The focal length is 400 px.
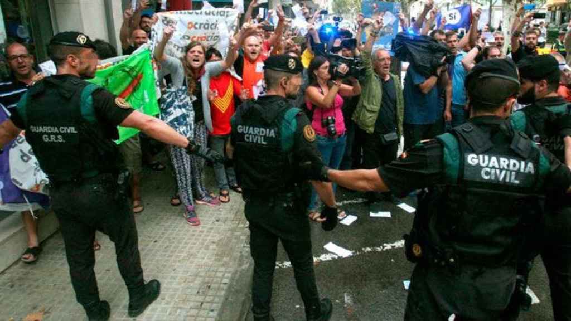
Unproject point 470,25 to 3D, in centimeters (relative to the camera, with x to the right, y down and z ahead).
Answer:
(341, -249, 740)

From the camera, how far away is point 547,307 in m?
3.60

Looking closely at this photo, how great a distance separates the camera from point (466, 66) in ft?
19.6

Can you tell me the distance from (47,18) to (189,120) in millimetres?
3053

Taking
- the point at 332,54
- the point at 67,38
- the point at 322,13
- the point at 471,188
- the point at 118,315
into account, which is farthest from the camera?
the point at 322,13

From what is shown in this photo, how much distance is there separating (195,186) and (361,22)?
3.49 metres

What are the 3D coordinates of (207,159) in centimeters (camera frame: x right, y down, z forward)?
(-53, -1, 274)

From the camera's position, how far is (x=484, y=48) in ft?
20.4

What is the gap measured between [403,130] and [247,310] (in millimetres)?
3635

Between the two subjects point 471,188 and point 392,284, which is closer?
point 471,188

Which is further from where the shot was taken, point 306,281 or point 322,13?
point 322,13

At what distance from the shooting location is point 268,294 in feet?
10.1

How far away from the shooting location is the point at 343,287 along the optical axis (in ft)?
12.9

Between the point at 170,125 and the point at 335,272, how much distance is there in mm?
2533

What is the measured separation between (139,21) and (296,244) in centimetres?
433

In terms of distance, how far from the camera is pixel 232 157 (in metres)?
3.18

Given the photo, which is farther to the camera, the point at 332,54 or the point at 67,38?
the point at 332,54

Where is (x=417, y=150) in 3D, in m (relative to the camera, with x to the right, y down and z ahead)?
(0.70, -0.05, 2.13)

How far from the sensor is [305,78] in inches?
208

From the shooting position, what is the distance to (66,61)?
2.80 metres

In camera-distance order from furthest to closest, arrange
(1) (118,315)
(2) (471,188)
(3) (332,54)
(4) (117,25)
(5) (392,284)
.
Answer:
1. (4) (117,25)
2. (3) (332,54)
3. (5) (392,284)
4. (1) (118,315)
5. (2) (471,188)

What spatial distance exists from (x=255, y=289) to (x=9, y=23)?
4.88 m

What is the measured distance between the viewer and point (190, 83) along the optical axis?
16.4ft
